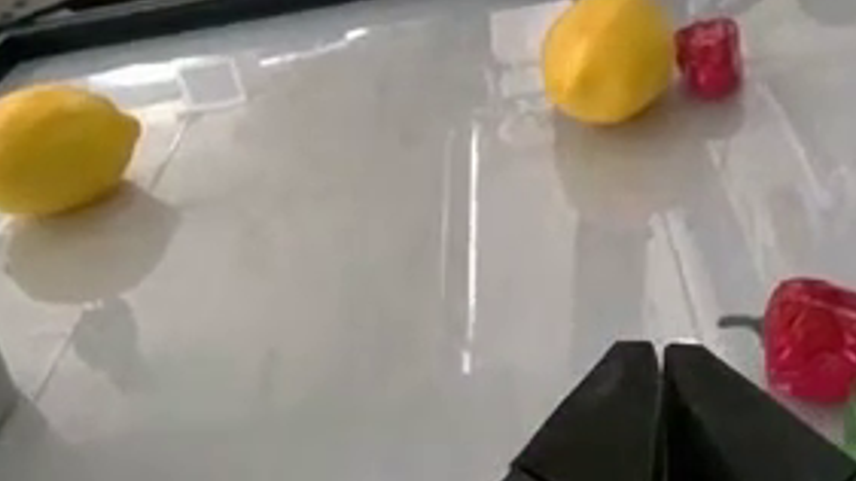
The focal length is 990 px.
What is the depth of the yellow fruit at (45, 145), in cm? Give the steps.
True size: about 5.2 cm
Opposite edges: (45, 86), (45, 214)
Apparent size = 214 - 86 = 128 px
Distance = focal length * true size / apparent size = 990 * 5.2 / 128 = 40.2 cm
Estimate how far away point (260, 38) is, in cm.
54.8
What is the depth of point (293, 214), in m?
0.380
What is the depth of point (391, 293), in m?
0.326
